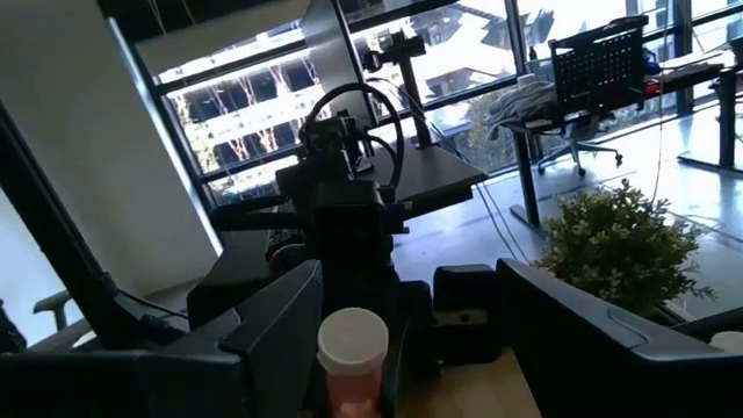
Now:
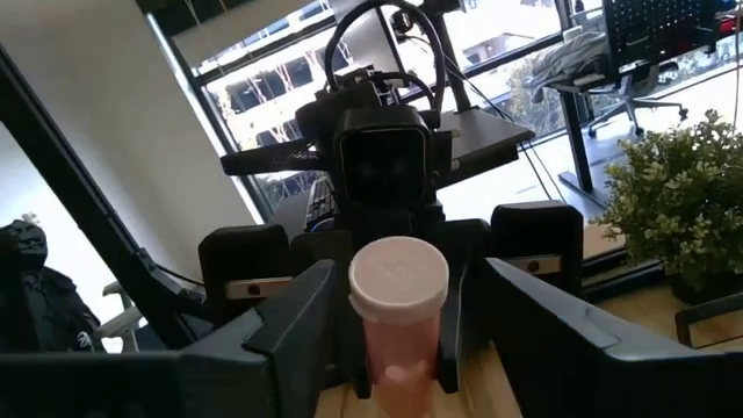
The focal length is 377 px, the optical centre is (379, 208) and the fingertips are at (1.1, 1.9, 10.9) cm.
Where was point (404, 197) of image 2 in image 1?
[364, 257]
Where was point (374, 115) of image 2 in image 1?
[342, 192]
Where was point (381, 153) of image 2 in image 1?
[347, 222]
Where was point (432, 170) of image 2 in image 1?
[388, 234]
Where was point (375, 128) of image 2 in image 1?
[342, 203]
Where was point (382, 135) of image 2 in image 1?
[348, 208]
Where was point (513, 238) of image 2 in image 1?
[450, 293]
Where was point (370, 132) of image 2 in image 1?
[338, 206]
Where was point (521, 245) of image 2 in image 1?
[456, 299]
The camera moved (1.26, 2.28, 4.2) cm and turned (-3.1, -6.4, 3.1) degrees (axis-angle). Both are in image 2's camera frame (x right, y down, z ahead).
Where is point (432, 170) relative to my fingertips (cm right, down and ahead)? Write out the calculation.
Match in image 1: (388, 234)
Lens distortion: small
Corrected for the turn = (388, 234) rotated by (3.1, 6.4, -3.1) degrees = (431, 212)
Shift in y = 212 - 170 = 42 px
Pixels from centre = 212 - 208 = 4 px
Depth = (focal length * move down - pixels from centre * move ahead) / shift = (377 * 2.28 - 4 * 4.2) / 42 = (859.56 - 16.8) / 42 = 842.76 / 42 = 20.1 cm
Right of the camera = (x - centre x) * depth / focal length = (432 - 379) * 20.1 / 377 = 2.8 cm
Down from the camera = (y - centre y) * depth / focal length = (170 - 208) * 20.1 / 377 = -2.0 cm
Offset = (right, down, depth) - fingertips = (2.8, -2.0, 20.1) - (1.1, 1.9, 10.9) = (1.7, -3.9, 9.2) cm
If I closed now, would that point be between the fingertips? no
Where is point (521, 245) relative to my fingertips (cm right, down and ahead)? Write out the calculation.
Match in image 1: (456, 299)
Lens distortion: small
Corrected for the turn = (456, 299) rotated by (3.1, 6.4, -3.1) degrees = (504, 275)
Shift in y = 275 - 245 = 30 px
Pixels from centre = 275 - 208 = 67 px
Depth = (focal length * move down - pixels from centre * move ahead) / shift = (377 * 2.28 - 67 * 4.2) / 30 = (859.56 - 281.4) / 30 = 578.16 / 30 = 19.3 cm
Right of the camera = (x - centre x) * depth / focal length = (521 - 379) * 19.3 / 377 = 7.3 cm
Down from the camera = (y - centre y) * depth / focal length = (245 - 208) * 19.3 / 377 = 1.9 cm
Offset = (right, down, depth) - fingertips = (7.3, 1.9, 19.3) - (1.1, 1.9, 10.9) = (6.2, 0.0, 8.4) cm
If I closed now, would that point be between the fingertips? no
